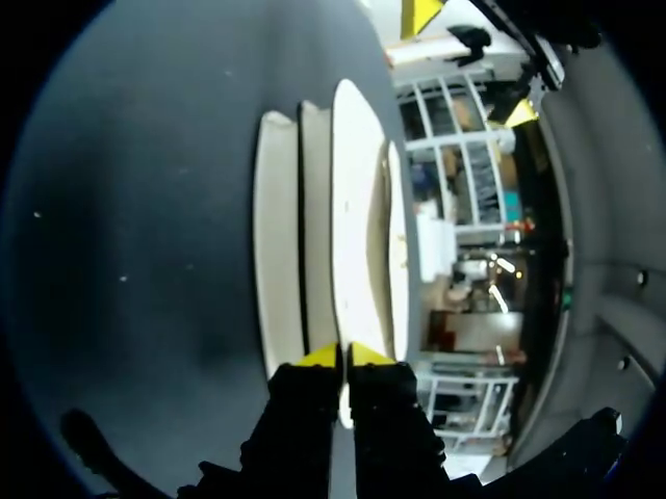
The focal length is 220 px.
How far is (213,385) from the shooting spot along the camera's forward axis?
0.087 metres

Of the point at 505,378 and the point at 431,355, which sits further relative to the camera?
the point at 431,355

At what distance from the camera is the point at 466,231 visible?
7.663 feet

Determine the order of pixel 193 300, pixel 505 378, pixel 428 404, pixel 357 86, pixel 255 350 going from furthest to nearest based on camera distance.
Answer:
1. pixel 428 404
2. pixel 505 378
3. pixel 357 86
4. pixel 255 350
5. pixel 193 300

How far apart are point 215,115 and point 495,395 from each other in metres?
4.072

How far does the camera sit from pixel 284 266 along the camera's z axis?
0.405 ft

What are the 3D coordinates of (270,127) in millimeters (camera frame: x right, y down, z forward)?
(-48, -87, 122)

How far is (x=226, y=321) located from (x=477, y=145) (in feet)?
10.140

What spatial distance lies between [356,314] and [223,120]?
13.3 cm

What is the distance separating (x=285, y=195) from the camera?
12.1 cm

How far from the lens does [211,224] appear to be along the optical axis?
96 millimetres

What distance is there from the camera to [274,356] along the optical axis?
0.122 meters

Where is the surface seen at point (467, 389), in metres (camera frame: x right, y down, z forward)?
(1.898, 1.992, 2.526)

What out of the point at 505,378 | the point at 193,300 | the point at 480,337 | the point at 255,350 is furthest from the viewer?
the point at 480,337

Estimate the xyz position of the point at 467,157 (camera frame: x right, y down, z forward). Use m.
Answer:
(1.561, -1.260, 2.233)

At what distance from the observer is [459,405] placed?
8.615 ft

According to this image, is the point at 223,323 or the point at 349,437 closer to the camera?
the point at 223,323

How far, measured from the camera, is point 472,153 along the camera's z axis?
7.246 ft

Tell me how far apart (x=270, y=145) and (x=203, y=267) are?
86mm

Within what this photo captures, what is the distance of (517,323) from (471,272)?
1.563 metres

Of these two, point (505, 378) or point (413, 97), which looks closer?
point (505, 378)

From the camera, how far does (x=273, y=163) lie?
123 mm

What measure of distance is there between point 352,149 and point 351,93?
40 millimetres
